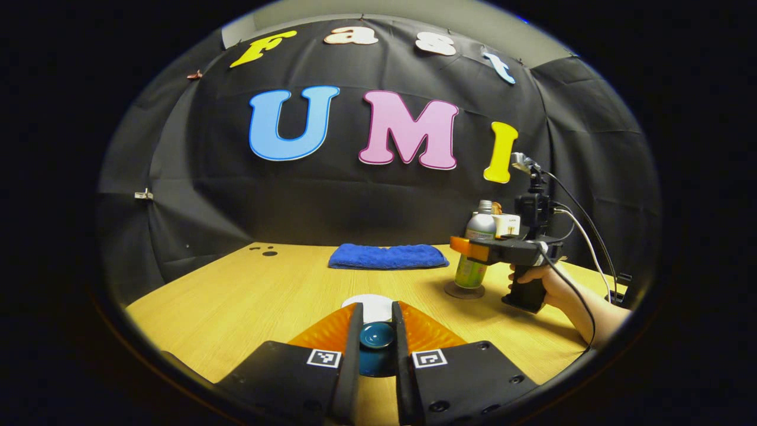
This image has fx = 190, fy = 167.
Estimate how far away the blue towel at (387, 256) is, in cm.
56.8
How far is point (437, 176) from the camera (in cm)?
66.0
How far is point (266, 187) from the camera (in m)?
0.57
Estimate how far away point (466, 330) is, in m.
0.22
